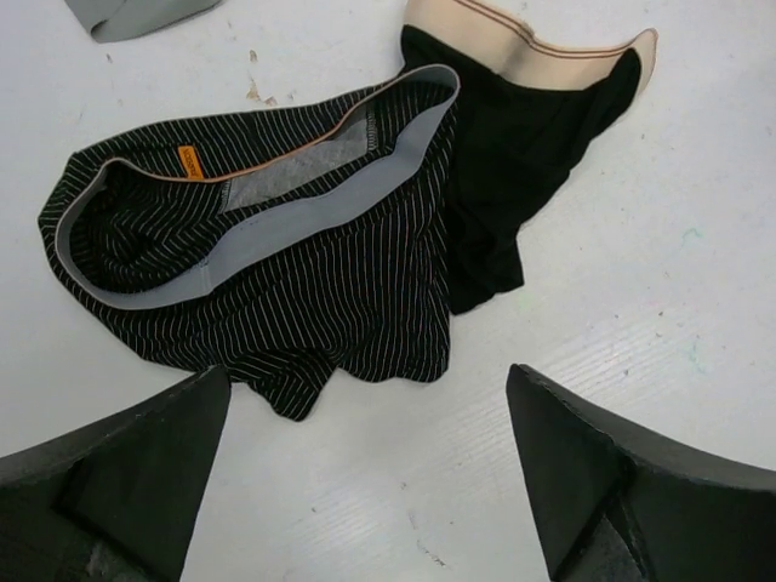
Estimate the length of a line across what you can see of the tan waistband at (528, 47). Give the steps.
Actual span ~ 16.5 cm
Edges: (424, 31), (652, 68)
Span in pixels = sqrt((652 - 424)**2 + (68 - 31)**2) = 231 px
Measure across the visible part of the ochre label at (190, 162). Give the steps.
Actual span ~ 2.5 cm
Edges: (185, 145), (196, 179)
Span in pixels = sqrt((196 - 185)**2 + (179 - 145)**2) = 36 px
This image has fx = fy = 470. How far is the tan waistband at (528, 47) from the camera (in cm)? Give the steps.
Depth = focal length * actual span / span in pixels = 470 * 16.5 / 231 = 33.6 cm
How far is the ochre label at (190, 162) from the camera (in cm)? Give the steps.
Depth = focal length * actual span / span in pixels = 470 * 2.5 / 36 = 32.6 cm
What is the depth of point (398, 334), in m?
0.315
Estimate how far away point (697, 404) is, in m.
0.332
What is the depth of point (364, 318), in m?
0.312
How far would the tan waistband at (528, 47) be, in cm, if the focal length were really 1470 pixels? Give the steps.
Depth = focal length * actual span / span in pixels = 1470 * 16.5 / 231 = 105.0 cm
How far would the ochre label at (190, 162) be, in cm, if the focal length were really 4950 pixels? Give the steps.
Depth = focal length * actual span / span in pixels = 4950 * 2.5 / 36 = 343.8 cm
